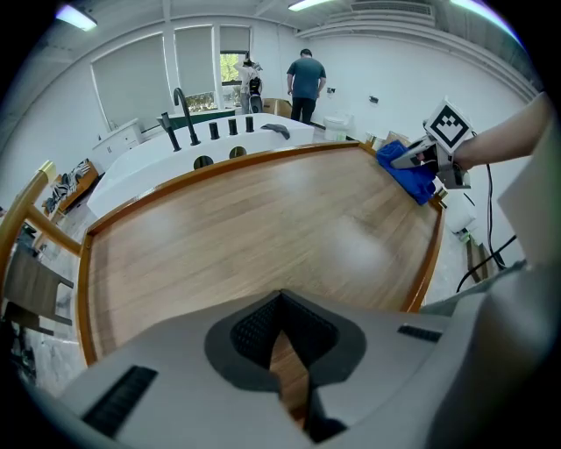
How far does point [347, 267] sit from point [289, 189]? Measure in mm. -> Around 124 mm
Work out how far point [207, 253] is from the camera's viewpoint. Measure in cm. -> Around 12.4 cm
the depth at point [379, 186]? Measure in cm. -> Around 21.9 cm
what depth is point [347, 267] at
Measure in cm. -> Around 12.7 cm
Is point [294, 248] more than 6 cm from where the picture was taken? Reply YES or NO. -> YES
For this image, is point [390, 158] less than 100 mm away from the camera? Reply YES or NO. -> NO
